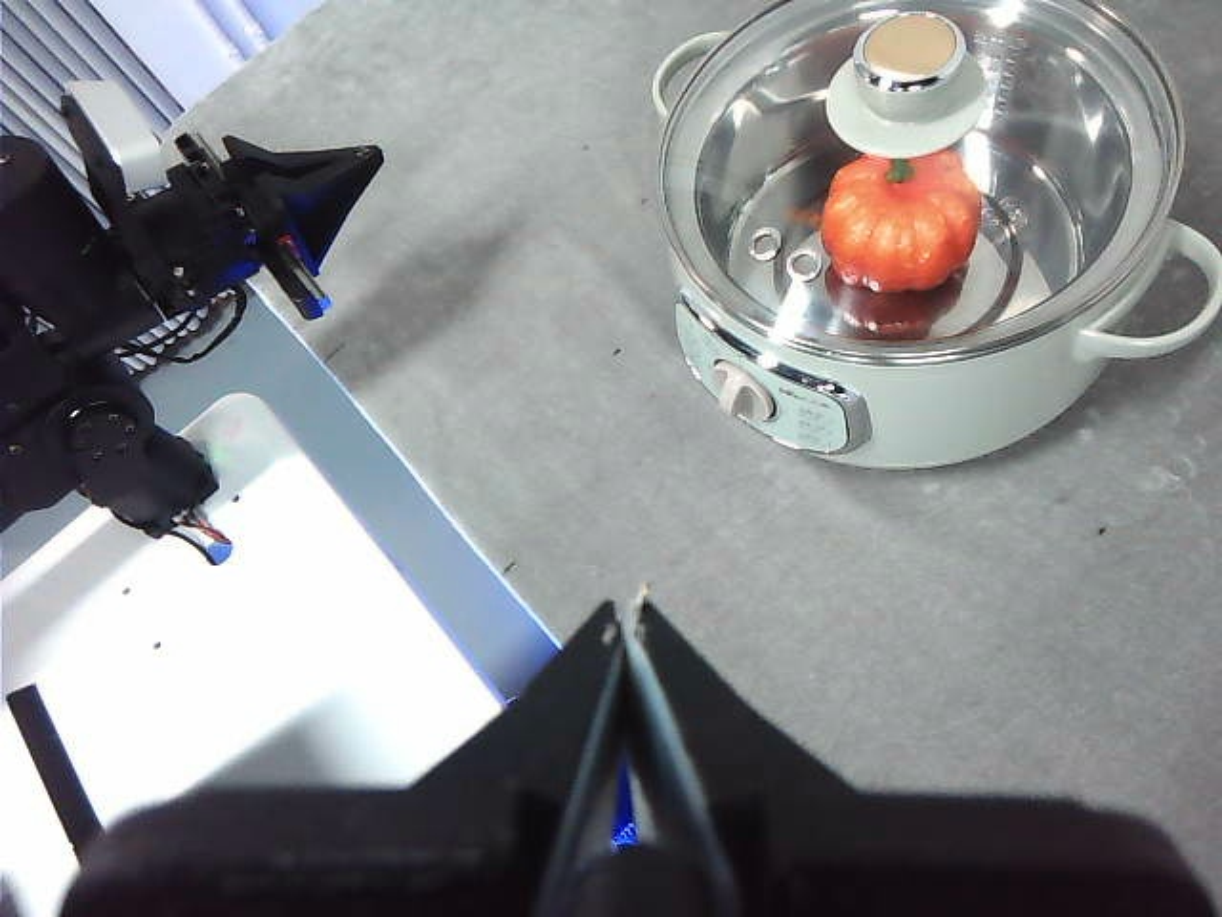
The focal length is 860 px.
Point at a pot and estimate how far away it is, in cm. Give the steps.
Location: (898, 409)
Opposite edges: (668, 248), (1169, 211)
Apparent size = sqrt((1169 - 668)**2 + (248 - 211)**2) = 502 px
Physical size ~ 22.2 cm
Depth = focal length * physical size / apparent size = 860 * 22.2 / 502 = 38.0 cm
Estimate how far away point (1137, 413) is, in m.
0.477
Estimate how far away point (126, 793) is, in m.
0.520
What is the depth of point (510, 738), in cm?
8.7
